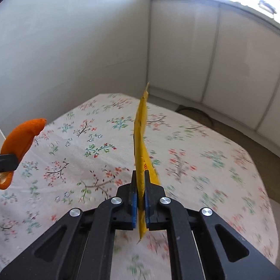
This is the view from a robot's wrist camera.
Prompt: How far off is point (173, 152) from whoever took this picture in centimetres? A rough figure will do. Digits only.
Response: 22

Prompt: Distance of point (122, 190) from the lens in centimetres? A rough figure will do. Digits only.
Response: 9

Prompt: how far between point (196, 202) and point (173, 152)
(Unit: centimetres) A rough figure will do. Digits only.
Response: 9

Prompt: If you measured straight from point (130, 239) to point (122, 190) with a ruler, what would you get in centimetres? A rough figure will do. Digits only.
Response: 9

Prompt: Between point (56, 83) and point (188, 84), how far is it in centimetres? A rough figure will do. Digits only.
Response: 69

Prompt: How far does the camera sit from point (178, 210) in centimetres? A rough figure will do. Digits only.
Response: 7

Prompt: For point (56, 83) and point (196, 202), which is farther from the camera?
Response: point (56, 83)

